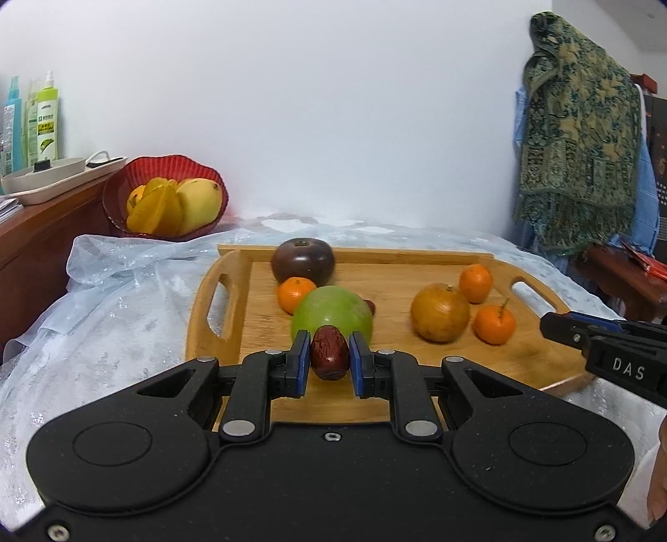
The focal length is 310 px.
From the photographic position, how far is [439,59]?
0.56m

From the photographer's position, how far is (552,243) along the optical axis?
61.5 cm

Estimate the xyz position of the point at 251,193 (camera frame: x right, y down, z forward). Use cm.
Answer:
(-17.1, -14.7, 63.1)

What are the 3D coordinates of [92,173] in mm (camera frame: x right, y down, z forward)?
(-390, -146, 379)

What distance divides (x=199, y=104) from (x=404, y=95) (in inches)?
16.93

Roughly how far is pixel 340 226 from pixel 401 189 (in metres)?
0.18

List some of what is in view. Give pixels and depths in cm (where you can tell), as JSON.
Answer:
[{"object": "mango", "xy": [199, 204], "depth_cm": 42.6}, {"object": "brownish-orange fruit", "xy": [440, 312], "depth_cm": 24.1}, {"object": "starfruit", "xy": [156, 209], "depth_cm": 37.6}, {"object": "wooden cabinet", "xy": [37, 245]}, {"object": "dark purple fruit", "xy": [303, 259], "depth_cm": 29.9}, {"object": "wrinkled red date", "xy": [330, 352], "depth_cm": 13.2}]

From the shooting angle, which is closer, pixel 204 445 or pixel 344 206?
pixel 204 445

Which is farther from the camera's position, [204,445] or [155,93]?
[155,93]

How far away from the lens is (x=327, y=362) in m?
0.13

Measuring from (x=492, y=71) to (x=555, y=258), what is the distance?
0.50 meters

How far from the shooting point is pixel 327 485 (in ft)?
0.15

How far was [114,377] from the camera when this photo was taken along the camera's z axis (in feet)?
0.62

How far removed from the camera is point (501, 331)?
0.808 feet

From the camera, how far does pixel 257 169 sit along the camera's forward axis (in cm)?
61.2

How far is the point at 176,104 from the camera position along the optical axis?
0.52 metres

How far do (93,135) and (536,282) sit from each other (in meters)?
0.85

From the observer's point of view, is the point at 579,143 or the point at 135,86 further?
the point at 579,143
